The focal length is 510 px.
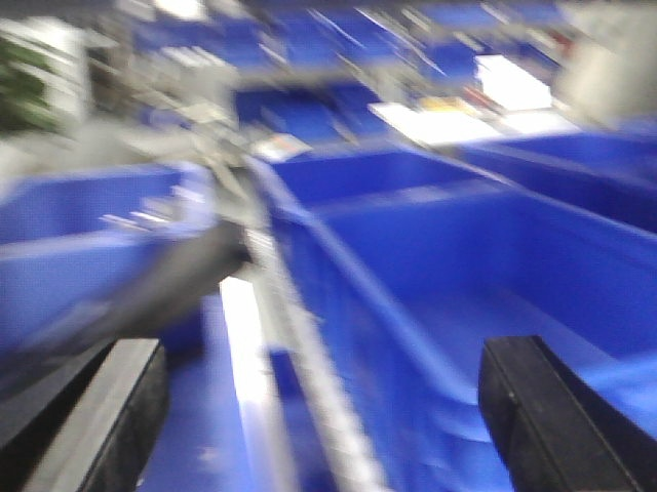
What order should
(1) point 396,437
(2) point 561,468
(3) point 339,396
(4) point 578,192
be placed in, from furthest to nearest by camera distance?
1. (4) point 578,192
2. (3) point 339,396
3. (1) point 396,437
4. (2) point 561,468

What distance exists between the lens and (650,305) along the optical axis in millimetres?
535

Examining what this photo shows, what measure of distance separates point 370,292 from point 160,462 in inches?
10.59

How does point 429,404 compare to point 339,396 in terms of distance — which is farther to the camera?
point 339,396

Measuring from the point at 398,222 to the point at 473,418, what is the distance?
0.420 meters

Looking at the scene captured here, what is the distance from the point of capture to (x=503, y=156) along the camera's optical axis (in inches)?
39.70

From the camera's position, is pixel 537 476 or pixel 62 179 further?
pixel 62 179

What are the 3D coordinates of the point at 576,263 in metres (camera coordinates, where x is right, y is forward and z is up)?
(0.322, 0.631, -0.050)

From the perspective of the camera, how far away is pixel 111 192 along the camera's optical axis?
885 millimetres

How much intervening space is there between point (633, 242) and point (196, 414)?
0.512 meters

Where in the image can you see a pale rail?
[242, 339]

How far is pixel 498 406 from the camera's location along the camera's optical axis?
0.102m

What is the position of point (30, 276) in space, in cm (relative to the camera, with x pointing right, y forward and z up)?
(-33.9, 60.6, -6.3)

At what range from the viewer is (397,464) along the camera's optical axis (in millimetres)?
449

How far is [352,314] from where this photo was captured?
525 millimetres

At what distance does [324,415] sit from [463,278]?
0.310 metres

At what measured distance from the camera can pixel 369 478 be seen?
485 millimetres

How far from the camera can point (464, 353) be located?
0.625 m

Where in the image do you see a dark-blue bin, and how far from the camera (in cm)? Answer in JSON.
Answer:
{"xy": [463, 277], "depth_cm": 75.9}
